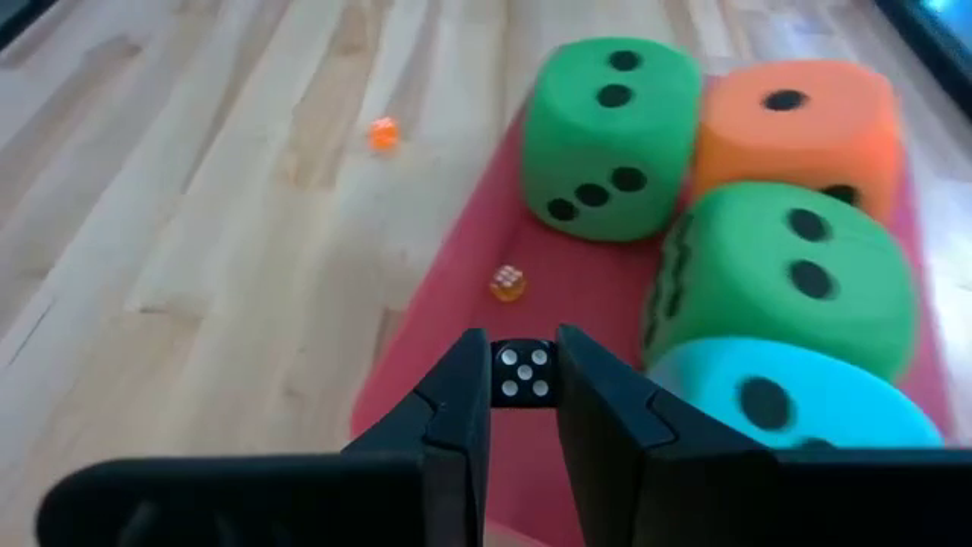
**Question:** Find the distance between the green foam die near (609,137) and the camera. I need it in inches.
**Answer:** It's about 8.5 in away.

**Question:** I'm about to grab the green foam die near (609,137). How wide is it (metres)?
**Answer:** 0.078 m or so.

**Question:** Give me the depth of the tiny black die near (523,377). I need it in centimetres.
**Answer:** The camera is 9.8 cm from the tiny black die near (523,377).

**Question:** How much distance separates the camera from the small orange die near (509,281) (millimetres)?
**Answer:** Roughly 250 mm.

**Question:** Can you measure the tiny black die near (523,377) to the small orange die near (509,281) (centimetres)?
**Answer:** I'd say 15.3 cm.

